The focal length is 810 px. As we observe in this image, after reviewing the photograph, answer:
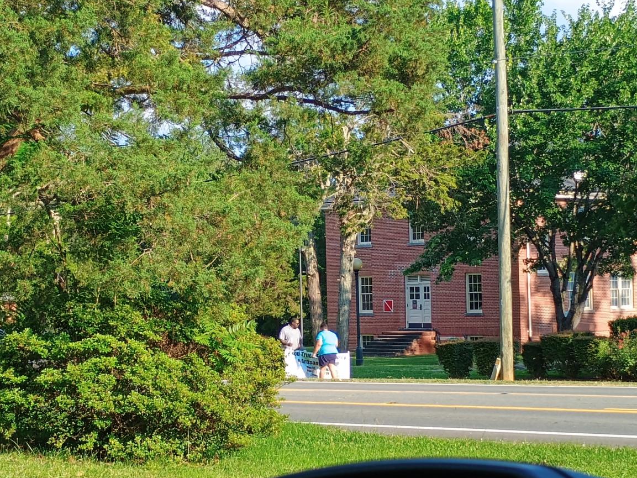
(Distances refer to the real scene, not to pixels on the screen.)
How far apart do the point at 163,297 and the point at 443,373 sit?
58.9ft

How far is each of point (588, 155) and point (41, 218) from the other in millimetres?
21829

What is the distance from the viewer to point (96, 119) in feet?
29.8

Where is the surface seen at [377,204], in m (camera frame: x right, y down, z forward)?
(1.80, -1.07, 24.78)

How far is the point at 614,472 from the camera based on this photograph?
797 centimetres

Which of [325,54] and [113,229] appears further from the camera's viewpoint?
[325,54]

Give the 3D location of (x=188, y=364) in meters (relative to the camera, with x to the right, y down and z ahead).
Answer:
(-1.49, 1.44, 9.28)

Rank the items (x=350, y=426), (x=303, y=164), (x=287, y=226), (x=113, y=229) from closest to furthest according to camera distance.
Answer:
(x=113, y=229) < (x=287, y=226) < (x=350, y=426) < (x=303, y=164)

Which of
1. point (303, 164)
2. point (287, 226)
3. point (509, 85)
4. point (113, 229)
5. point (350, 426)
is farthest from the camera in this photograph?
point (509, 85)

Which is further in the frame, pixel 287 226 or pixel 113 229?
pixel 287 226

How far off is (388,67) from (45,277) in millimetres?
6225

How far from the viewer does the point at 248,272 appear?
8.98 metres

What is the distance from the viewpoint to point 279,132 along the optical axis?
1378cm

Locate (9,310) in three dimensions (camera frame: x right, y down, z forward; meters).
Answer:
(-3.91, 0.91, 10.24)

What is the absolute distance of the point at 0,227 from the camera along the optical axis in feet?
31.6

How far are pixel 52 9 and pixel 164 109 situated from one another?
6.08ft

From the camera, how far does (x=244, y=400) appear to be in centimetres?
956

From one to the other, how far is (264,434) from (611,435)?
4771mm

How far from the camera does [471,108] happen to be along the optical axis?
28.7 meters

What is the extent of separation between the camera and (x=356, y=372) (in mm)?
29916

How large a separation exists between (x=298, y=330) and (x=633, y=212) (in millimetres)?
9588

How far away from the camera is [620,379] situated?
2000 cm
